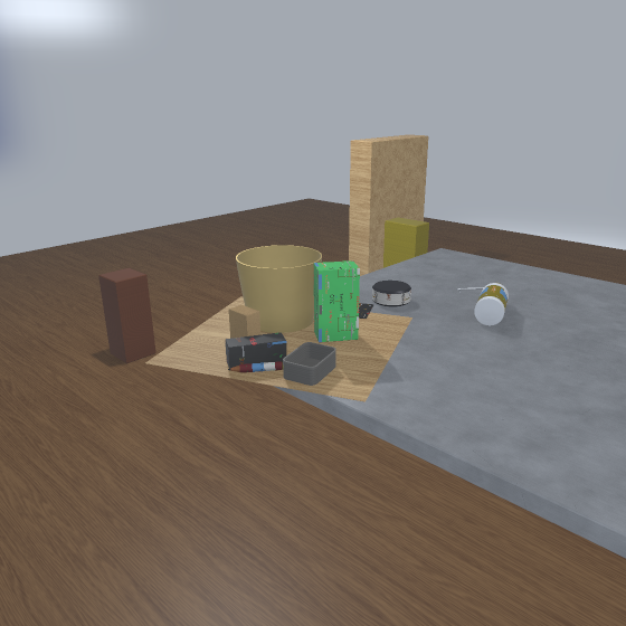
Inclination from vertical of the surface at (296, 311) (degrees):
9
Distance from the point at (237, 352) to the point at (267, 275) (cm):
17.1
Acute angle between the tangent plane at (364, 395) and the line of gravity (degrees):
89
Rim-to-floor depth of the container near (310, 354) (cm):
2.9
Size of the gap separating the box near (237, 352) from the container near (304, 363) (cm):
2.0
